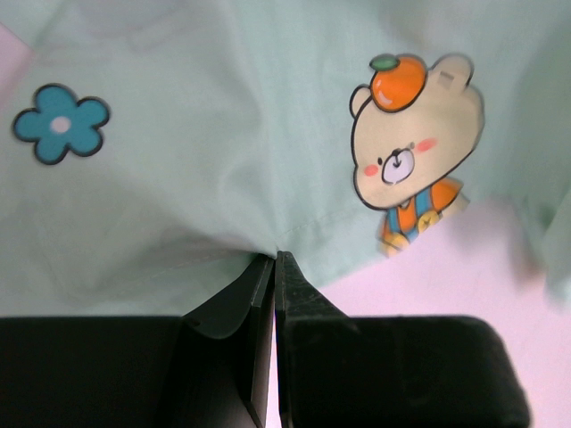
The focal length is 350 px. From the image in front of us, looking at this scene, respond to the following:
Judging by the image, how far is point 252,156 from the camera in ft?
0.456

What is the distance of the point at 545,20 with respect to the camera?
6.81 inches

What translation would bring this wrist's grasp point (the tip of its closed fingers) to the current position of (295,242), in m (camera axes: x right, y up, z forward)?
(0.009, 0.006, 0.002)

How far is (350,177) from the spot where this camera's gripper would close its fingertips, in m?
0.049

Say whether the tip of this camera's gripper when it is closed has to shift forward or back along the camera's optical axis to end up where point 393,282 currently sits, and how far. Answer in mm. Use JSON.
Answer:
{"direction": "forward", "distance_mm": 26}

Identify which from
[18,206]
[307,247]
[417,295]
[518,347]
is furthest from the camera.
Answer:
[518,347]

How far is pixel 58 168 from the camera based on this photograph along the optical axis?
0.120 meters

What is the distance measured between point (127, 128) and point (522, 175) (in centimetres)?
19.6

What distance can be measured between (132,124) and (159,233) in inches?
1.61

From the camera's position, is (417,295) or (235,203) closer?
(235,203)

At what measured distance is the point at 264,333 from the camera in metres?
0.106

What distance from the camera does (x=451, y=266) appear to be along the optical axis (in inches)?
7.41

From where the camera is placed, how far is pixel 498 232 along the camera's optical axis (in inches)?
7.75

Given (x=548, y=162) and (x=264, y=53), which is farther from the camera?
(x=548, y=162)

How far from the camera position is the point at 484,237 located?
19.4 cm

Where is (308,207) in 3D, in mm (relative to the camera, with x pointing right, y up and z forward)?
(9, 5, 151)

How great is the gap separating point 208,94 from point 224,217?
0.047 meters

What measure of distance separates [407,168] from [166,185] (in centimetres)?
10.9

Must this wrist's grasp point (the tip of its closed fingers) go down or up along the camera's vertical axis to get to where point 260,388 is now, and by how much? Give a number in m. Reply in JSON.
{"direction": "down", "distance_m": 0.030}

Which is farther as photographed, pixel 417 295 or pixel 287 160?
pixel 417 295

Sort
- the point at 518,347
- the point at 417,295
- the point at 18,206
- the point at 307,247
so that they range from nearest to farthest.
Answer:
the point at 18,206
the point at 307,247
the point at 417,295
the point at 518,347

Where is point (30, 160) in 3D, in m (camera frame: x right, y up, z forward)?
(-0.087, 0.020, 0.117)

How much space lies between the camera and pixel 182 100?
0.429 ft

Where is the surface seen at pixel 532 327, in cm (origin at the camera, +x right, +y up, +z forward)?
(15.7, -7.0, 22.2)

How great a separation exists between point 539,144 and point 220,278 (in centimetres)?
17.8

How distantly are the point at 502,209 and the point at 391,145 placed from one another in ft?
0.277

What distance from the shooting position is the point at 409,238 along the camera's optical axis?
175 mm
